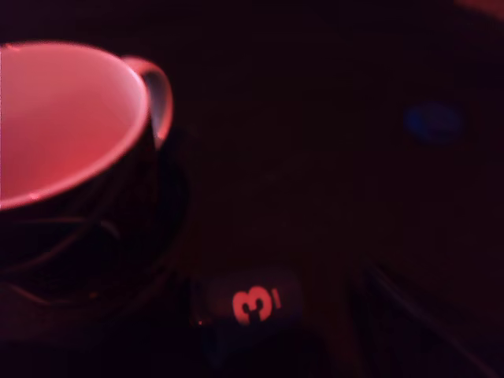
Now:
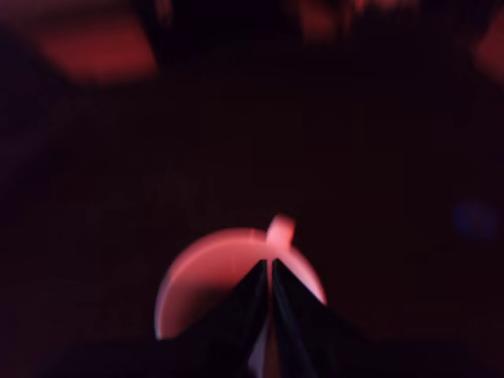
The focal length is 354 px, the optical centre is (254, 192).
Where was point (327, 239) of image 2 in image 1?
[243, 136]
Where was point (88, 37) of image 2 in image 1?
out of view
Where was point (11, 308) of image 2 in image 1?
out of view
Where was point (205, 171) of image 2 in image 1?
hidden
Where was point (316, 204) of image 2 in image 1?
[237, 104]
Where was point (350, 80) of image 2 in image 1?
out of view
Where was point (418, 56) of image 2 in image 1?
out of view
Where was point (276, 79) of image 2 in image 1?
out of view
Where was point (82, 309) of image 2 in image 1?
out of view
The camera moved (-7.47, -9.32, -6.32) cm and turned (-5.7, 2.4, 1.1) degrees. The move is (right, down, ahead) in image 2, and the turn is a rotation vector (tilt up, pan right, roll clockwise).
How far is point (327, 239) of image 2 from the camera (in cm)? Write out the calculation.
In image 1: (243, 136)
Lens distortion: small
Without the rotation = (243, 136) rotated by (5.7, -2.4, -1.1) degrees = (226, 99)
Disparity in y = 99 - 239 = -140 px
Pixels from centre = 99 - 192 = -93 px
Depth = (focal length * move down - pixels from centre * move ahead) / disparity = (354 * (-9.32) - (-93) * (-6.32)) / (-140) = (-3299.28 - 587.76) / (-140) = -3887.04 / (-140) = 27.8 cm
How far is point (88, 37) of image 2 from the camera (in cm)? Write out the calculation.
In image 1: out of view, so can't triangulate
Depth by eye ~ 40.5 cm
